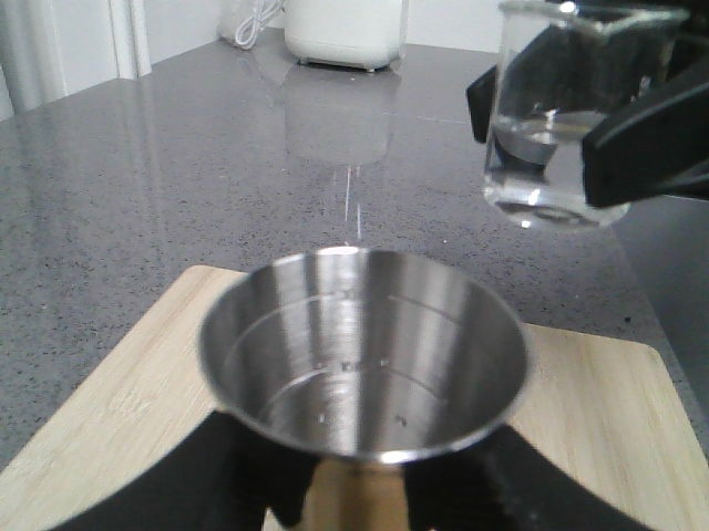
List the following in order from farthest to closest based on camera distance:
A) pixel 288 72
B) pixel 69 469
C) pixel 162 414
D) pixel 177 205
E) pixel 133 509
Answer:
pixel 288 72 > pixel 177 205 > pixel 162 414 > pixel 69 469 > pixel 133 509

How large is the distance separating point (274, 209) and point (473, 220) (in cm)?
17.1

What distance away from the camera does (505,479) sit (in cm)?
7.2

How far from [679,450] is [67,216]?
1.372 ft

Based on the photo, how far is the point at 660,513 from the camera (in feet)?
0.700

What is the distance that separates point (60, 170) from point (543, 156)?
1.533ft

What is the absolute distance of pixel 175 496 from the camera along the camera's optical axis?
0.219 ft

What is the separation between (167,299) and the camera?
1.015 feet

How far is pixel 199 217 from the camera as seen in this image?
0.435 meters

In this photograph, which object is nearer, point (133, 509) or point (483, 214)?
point (133, 509)

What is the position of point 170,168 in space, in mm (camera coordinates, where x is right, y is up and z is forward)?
(-174, 70, 515)

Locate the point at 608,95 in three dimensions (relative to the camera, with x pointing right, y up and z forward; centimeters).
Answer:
(6.1, 3.6, 13.3)

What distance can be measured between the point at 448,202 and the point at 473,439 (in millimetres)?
433

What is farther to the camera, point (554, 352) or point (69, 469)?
point (554, 352)

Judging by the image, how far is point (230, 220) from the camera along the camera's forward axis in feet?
1.428

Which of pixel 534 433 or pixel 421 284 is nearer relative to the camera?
pixel 421 284

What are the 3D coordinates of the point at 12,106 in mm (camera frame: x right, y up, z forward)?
(-385, 154, 621)

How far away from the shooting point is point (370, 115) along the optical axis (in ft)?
2.354

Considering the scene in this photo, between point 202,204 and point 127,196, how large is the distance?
2.44 inches

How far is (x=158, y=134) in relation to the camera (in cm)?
59.2

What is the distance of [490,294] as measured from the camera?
0.367 feet

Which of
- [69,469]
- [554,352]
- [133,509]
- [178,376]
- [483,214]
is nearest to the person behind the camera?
[133,509]

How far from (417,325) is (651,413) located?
0.191 m
